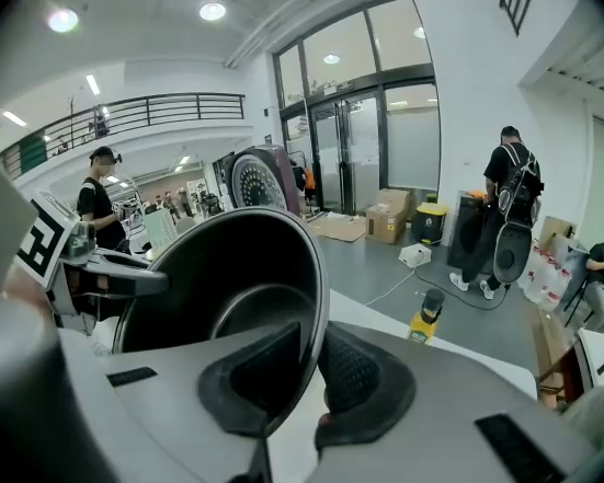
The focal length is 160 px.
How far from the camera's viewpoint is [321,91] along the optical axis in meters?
2.663

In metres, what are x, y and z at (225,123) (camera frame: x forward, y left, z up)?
(3.547, 2.017, 3.041)

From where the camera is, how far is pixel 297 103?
3153mm

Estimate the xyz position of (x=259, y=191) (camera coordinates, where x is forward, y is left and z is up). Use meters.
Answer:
(0.384, 0.103, 0.121)

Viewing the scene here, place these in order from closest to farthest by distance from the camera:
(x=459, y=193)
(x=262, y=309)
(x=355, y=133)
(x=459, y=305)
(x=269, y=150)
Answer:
1. (x=262, y=309)
2. (x=269, y=150)
3. (x=459, y=305)
4. (x=459, y=193)
5. (x=355, y=133)

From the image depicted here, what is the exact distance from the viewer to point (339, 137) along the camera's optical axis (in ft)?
9.551

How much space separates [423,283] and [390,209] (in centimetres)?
113.3

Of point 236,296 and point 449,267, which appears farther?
point 449,267

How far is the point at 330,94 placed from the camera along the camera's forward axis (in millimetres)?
2560

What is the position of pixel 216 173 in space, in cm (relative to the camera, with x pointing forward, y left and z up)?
(621.1, 356.7, 279.7)

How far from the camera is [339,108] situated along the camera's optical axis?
265.6 cm

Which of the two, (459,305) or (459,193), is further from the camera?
(459,193)

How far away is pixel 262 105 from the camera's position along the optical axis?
11.543ft

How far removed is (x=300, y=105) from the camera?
3127 millimetres

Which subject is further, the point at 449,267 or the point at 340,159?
the point at 340,159

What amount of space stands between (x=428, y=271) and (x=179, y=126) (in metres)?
5.274

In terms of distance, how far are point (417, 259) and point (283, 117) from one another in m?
4.267

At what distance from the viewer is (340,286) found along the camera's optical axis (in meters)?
1.680

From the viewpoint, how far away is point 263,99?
340.8cm

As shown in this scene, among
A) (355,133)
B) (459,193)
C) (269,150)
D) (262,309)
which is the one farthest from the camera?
(355,133)

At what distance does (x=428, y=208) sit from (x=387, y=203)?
1.950ft

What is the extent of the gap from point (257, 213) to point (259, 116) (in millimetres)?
5000

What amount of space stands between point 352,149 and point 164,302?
347.7cm
